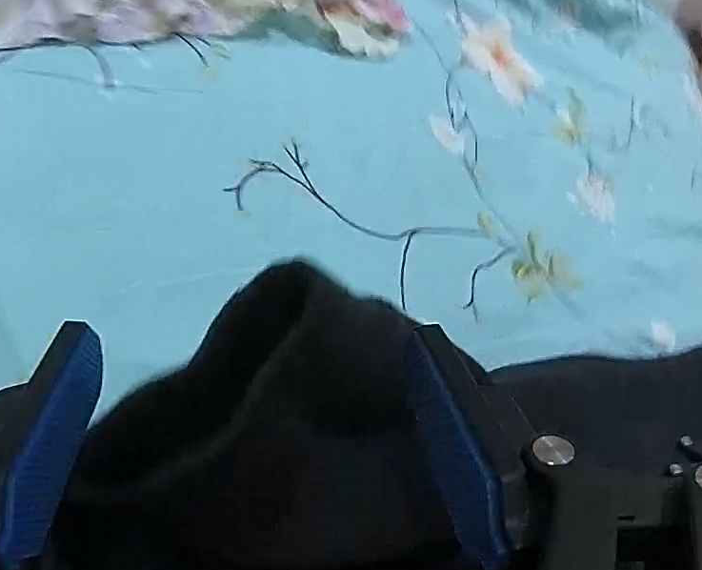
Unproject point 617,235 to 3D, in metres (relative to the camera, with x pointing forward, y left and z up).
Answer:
(0.476, -0.235, 0.034)

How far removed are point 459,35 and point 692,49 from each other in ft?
4.757

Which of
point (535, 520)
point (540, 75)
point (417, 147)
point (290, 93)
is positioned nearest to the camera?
point (535, 520)

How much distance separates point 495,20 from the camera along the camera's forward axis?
0.527 metres

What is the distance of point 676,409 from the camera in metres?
0.399

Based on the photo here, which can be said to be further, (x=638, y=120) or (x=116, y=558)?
(x=638, y=120)

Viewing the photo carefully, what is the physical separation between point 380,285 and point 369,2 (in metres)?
0.240

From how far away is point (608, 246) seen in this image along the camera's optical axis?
0.460 meters

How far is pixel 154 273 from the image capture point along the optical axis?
8.99 inches

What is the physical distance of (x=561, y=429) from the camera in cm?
31.1

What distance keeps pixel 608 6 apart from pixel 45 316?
0.773 m

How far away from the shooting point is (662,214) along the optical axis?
21.18 inches

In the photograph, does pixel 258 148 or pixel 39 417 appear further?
pixel 258 148

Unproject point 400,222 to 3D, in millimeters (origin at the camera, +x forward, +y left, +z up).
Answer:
(327, -28, 34)

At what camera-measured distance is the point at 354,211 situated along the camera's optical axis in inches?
12.22

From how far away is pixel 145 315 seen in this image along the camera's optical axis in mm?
218

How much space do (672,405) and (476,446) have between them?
0.395 m
